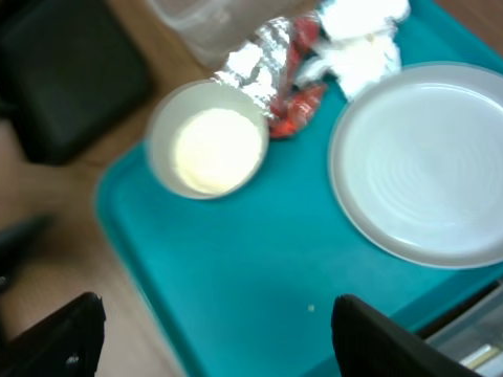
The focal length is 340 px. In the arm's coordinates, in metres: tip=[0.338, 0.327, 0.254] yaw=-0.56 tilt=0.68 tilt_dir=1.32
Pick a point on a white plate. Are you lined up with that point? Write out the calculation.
White plate: pixel (442, 150)
Going straight down, the gripper lands at: (278, 276)
Error right in the image ≈ 0.154 m
Error up in the image ≈ 0.116 m
Image right, in the arm's axes = (cos(yaw), sin(yaw)) = (cos(-0.56), sin(-0.56)) = (0.847, -0.531)
Image up, in the arm's axes = (-sin(yaw), cos(yaw)) = (0.531, 0.847)
Move = error right × image right + error up × image up = 0.154 × (0.847, -0.531) + 0.116 × (0.531, 0.847) = (0.192, 0.016) m
Goal = tip + move = (0.338, 0.327) + (0.192, 0.016) = (0.530, 0.343) m
Distance to move = √(0.192² + 0.016²) = 0.193 m
Lined up (within 0.02 m)? 0.193 ≥ 0.02, so no
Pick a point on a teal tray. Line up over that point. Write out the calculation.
Teal tray: pixel (244, 261)
Going straight down, the gripper lands at: (278, 276)
Error right in the image ≈ -0.033 m
Error up in the image ≈ 0.013 m
Image right, in the arm's axes = (cos(yaw), sin(yaw)) = (cos(-0.56), sin(-0.56)) = (0.847, -0.531)
Image up, in the arm's axes = (-sin(yaw), cos(yaw)) = (0.531, 0.847)
Move = error right × image right + error up × image up = -0.033 × (0.847, -0.531) + 0.013 × (0.531, 0.847) = (-0.021, 0.029) m
Goal = tip + move = (0.338, 0.327) + (-0.021, 0.029) = (0.317, 0.356) m
Distance to move = √((-0.021)² + 0.029²) = 0.036 m
Lined up before the move (within 0.02 m)? 0.036 ≥ 0.02, so no
